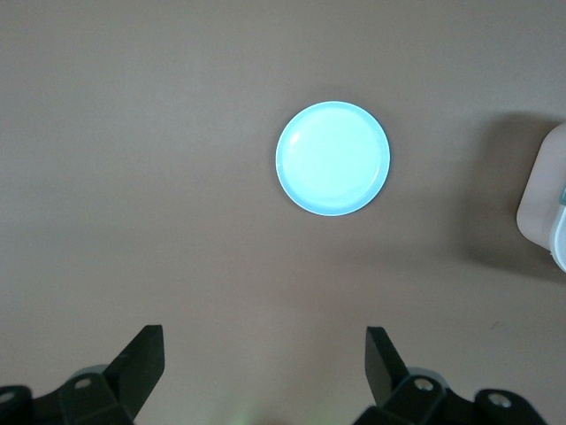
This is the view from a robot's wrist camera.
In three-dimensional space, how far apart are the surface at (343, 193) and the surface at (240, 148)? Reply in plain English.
The direct distance between the surface at (343, 193) and the surface at (240, 148) works out to 19.4 centimetres.

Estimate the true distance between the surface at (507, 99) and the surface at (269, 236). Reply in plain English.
The vector from the surface at (507, 99) to the surface at (269, 236) has a length of 44.7 centimetres.

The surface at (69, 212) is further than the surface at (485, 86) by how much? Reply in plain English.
In this image, the surface at (69, 212) is behind the surface at (485, 86) by roughly 10.7 centimetres.

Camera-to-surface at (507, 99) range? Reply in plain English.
The surface at (507, 99) is at a depth of 53.8 centimetres.

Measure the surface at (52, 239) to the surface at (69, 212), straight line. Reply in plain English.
The distance separating the surface at (52, 239) and the surface at (69, 212) is roughly 6.9 centimetres.

